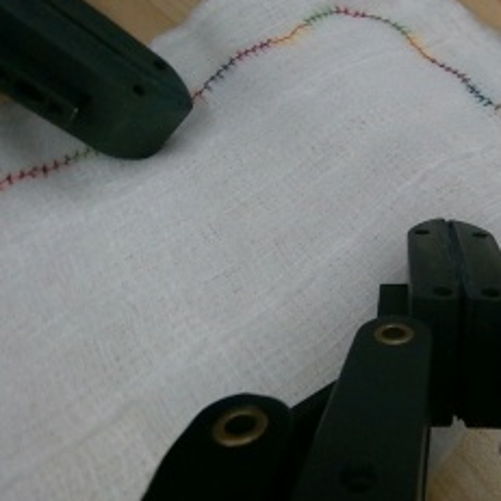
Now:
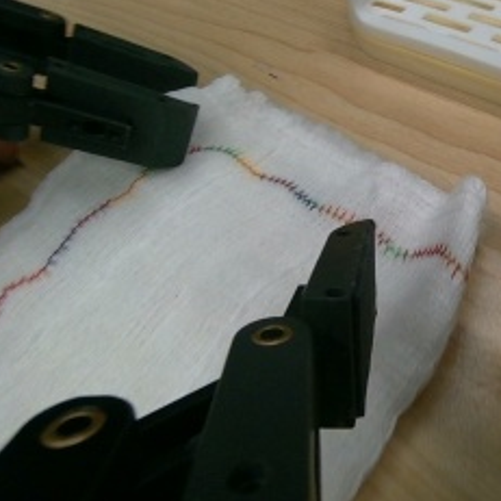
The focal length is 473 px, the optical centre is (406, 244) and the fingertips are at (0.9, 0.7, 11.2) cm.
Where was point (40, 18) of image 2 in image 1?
out of view
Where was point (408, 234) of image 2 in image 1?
out of view
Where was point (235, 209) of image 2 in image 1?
[408, 83]
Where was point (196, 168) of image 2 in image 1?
[362, 33]
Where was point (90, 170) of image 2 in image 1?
[252, 2]
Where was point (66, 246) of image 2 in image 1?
[222, 75]
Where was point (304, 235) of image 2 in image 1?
[480, 126]
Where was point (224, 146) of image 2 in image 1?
[393, 19]
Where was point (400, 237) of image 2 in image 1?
out of view
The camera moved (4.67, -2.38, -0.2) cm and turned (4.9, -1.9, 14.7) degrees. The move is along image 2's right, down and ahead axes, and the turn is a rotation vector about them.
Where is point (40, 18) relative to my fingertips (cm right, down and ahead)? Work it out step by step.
In image 1: out of view, so can't triangulate
Depth by eye ≈ 14.6 cm
Right of the camera ≈ -11.4 cm
Down from the camera ≈ -7.1 cm
From the fingertips = (right, down, depth) - fingertips = (-11.4, -7.1, 14.6) - (0.9, 0.7, 11.2) = (-12.3, -7.8, 3.4) cm
Is that point where the fingertips would close? no
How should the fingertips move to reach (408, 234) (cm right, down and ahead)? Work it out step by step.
In image 1: out of view, so can't triangulate
Depth by eye ≈ 13.0 cm
Right of the camera = (x - centre x) · depth / focal length = (408 - 406) · 13.0 / 473 = 0.1 cm
Down from the camera = (y - centre y) · depth / focal length = (234 - 244) · 13.0 / 473 = -0.3 cm
From the fingertips = (right, down, depth) - fingertips = (0.1, -0.3, 13.0) - (0.9, 0.7, 11.2) = (-0.8, -1.0, 1.8) cm
Is that point where the fingertips would close? no
